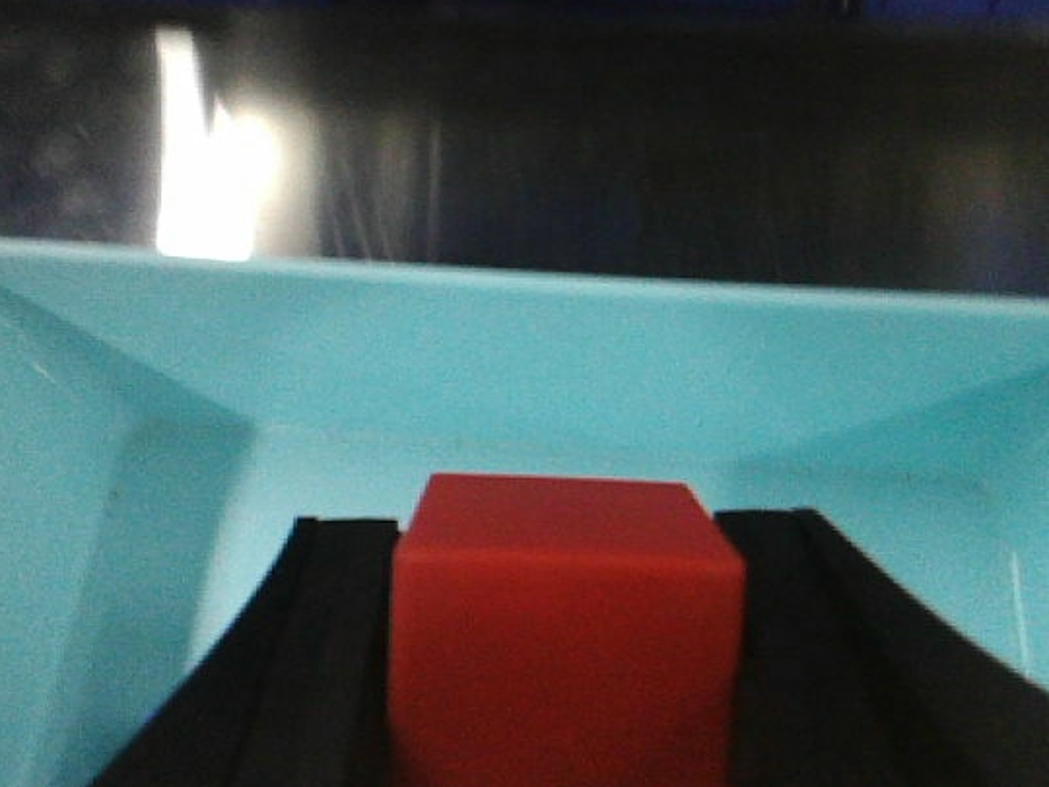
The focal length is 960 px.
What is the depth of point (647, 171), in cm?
38.5
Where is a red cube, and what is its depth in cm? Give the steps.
Pixel: (566, 611)
Opposite edges: (392, 643), (737, 655)
Size in pixels = sqrt((737 - 392)^2 + (655 - 643)^2) = 345 px
True size: about 3.2 cm
Distance = focal length * true size / size in pixels = 960 * 3.2 / 345 = 8.9 cm
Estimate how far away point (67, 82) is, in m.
0.400
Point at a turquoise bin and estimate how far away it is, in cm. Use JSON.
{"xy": [138, 412], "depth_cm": 31.9}
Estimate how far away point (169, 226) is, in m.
0.365
